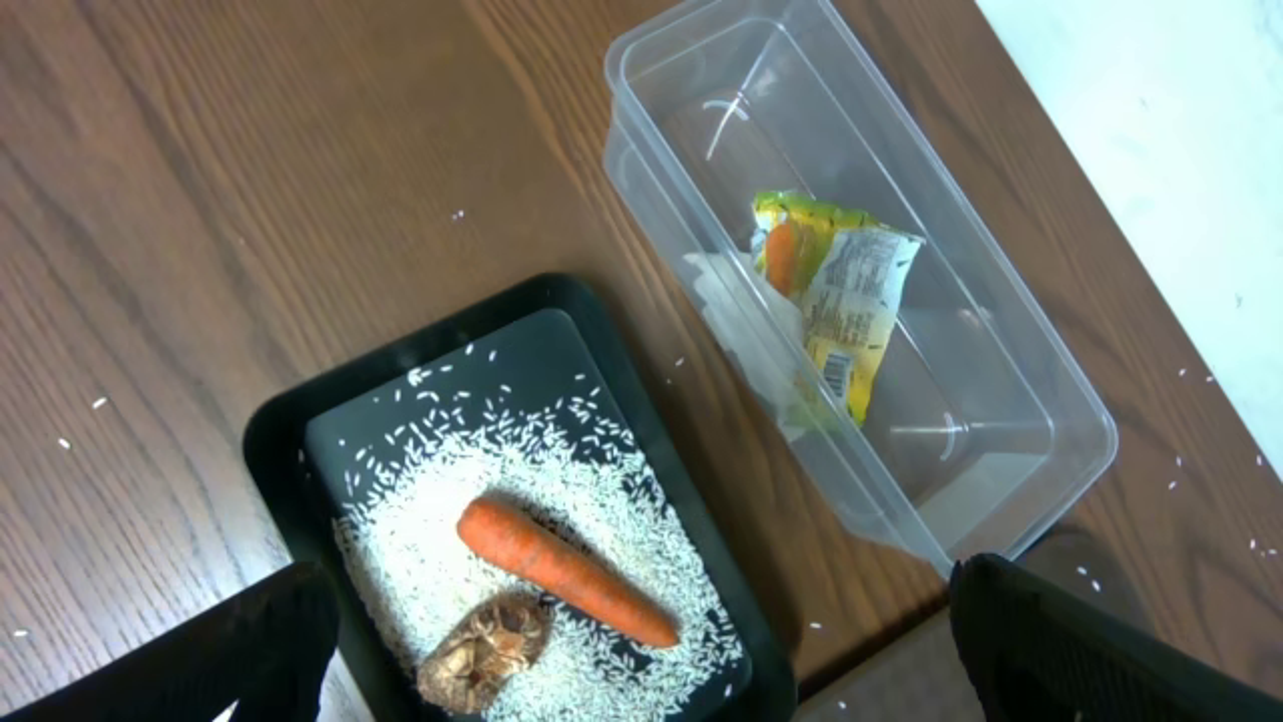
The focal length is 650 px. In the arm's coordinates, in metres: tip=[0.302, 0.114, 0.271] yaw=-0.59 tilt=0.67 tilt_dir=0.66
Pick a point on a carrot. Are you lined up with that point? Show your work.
Carrot: pixel (502, 532)
Where the gripper would land if lowered straight down: (520, 504)
Gap right in the picture ≈ -0.010 m
Gap up in the picture ≈ -0.013 m
Picture right, in the arm's axes = (cos(yaw), sin(yaw)) = (cos(-0.59), sin(-0.59)) = (0.831, -0.556)
Picture up, in the arm's axes = (-sin(yaw), cos(yaw)) = (0.556, 0.831)
Move = gap right × picture right + gap up × picture up = -0.010 × (0.831, -0.556) + (-0.013) × (0.556, 0.831) = (-0.016, -0.005) m
New position = tip + move = (0.302, 0.114) + (-0.016, -0.005) = (0.286, 0.109) m
Distance to move = √((-0.016)² + (-0.005)²) = 0.017 m
Lined up (within 0.02 m)? 0.017 < 0.02, so yes
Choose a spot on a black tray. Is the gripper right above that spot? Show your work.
Black tray: pixel (295, 484)
Where the gripper would land if lowered straight down: (520, 504)
Gap right in the picture ≈ -0.115 m
Gap up in the picture ≈ 0.011 m
Picture right, in the arm's axes = (cos(yaw), sin(yaw)) = (cos(-0.59), sin(-0.59)) = (0.831, -0.556)
Picture up, in the arm's axes = (-sin(yaw), cos(yaw)) = (0.556, 0.831)
Move = gap right × picture right + gap up × picture up = -0.115 × (0.831, -0.556) + 0.011 × (0.556, 0.831) = (-0.089, 0.073) m
New position = tip + move = (0.302, 0.114) + (-0.089, 0.073) = (0.213, 0.187) m
Distance to move = √((-0.089)² + 0.073²) = 0.115 m
Lined up (within 0.02 m)? 0.115 ≥ 0.02, so no
